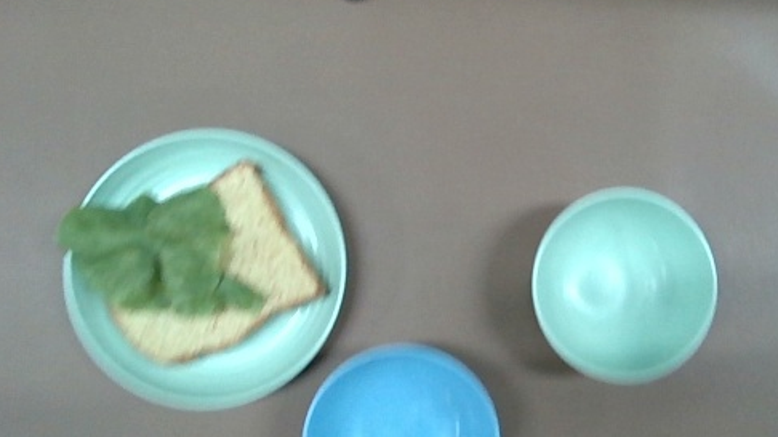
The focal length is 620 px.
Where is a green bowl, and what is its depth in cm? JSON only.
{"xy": [623, 266], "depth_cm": 48.2}
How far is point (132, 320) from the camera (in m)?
0.44
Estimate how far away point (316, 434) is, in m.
0.43
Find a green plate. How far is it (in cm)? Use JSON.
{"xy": [183, 160], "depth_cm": 46.1}
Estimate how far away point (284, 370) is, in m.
0.45
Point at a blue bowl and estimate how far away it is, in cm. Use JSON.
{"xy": [402, 432], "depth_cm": 47.1}
